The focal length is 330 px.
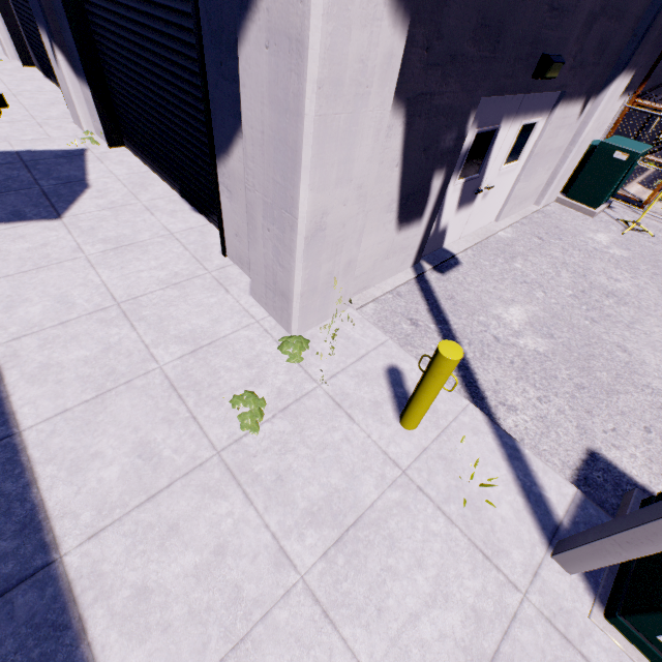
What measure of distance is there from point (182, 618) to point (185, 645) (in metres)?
0.15

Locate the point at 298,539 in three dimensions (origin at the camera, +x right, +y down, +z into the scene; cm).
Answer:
(-26, 169, 269)

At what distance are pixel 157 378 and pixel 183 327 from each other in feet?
2.53

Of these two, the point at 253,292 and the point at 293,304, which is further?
the point at 253,292

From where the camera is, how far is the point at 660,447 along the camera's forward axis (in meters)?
3.93

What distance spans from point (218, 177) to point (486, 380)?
4.39 meters

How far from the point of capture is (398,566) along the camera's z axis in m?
2.64

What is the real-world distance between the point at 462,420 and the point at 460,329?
170 cm

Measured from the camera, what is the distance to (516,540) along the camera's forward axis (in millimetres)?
2889

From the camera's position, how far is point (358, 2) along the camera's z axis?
2.20 m

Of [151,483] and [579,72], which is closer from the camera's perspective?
[151,483]

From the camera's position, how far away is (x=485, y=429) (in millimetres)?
3623

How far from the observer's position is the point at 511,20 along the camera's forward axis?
3.68 m

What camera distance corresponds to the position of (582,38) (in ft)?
16.6

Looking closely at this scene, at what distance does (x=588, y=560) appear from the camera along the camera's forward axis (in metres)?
2.56

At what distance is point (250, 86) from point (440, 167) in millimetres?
2761

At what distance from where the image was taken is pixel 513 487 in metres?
3.21

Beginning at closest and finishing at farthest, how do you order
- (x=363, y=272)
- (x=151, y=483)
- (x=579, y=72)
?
(x=151, y=483)
(x=363, y=272)
(x=579, y=72)

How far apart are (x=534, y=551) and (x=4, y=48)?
19285 mm

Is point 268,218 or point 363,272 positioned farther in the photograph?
point 363,272

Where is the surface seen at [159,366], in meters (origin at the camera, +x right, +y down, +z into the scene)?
(-1.89, 0.39, 3.65)

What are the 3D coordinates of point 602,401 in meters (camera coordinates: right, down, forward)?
(3.53, 0.92, 4.31)

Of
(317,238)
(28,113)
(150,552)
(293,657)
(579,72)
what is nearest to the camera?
(293,657)
